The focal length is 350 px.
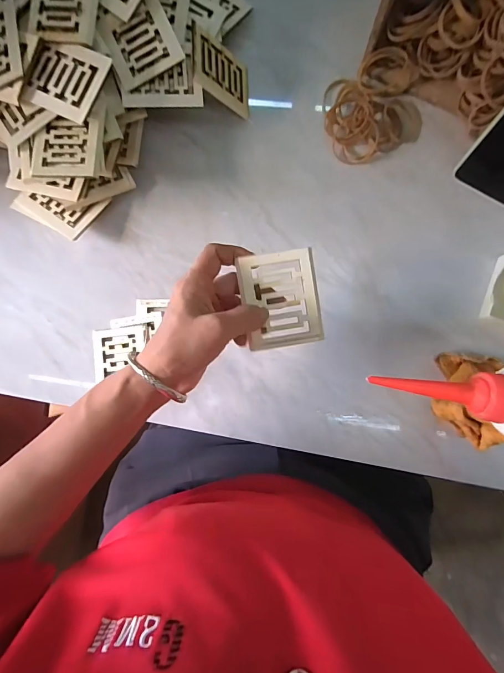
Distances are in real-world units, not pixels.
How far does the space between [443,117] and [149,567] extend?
51.9 centimetres

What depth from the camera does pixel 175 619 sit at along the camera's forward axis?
190mm

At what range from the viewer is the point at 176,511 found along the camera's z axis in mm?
259

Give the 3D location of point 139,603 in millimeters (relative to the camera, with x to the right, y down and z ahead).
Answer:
(-65, 154, 200)

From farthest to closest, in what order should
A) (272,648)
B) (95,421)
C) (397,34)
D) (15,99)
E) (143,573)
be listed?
1. (397,34)
2. (15,99)
3. (95,421)
4. (143,573)
5. (272,648)

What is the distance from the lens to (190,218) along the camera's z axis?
0.41 meters

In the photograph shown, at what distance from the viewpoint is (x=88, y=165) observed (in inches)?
12.99

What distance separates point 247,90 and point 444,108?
227 mm

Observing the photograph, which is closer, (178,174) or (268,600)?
(268,600)

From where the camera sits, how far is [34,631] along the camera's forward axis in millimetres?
190

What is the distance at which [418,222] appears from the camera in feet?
1.29

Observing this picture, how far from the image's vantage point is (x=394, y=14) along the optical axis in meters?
0.36

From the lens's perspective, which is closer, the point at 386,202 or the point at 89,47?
the point at 89,47

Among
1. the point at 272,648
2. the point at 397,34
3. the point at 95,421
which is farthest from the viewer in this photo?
the point at 397,34

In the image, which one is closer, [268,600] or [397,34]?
[268,600]

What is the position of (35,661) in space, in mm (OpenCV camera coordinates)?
(-110, 164, 176)

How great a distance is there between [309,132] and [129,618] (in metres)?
0.47

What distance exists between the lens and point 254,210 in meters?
0.41

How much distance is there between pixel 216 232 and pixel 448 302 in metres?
0.27

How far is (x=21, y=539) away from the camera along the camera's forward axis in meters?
0.26

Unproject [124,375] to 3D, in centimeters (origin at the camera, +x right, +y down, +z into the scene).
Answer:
(-9.4, 2.9, 25.5)

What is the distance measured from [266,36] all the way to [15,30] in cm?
26.5

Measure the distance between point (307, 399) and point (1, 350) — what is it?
1.167ft
